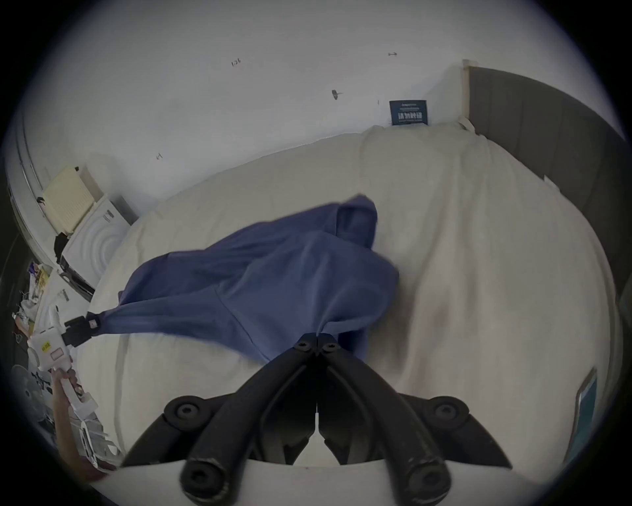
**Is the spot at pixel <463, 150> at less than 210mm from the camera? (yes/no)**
no

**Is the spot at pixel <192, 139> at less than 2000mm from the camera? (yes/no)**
yes

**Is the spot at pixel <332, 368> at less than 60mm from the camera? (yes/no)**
no

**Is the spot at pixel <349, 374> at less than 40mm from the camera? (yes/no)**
no

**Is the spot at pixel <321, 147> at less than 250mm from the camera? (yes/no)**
no

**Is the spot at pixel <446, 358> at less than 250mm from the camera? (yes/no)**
yes

